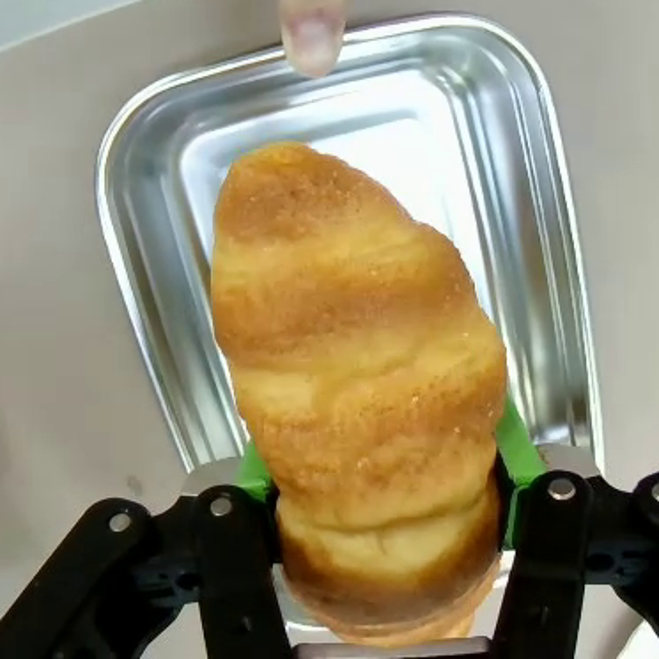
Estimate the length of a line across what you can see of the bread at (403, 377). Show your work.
True size: about 4.8 cm
Edges: (247, 423), (504, 349)
Apparent size = sqrt((504 - 247)^2 + (423 - 349)^2) = 267 px
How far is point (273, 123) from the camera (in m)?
0.212
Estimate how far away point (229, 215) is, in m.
0.113
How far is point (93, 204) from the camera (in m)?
0.214
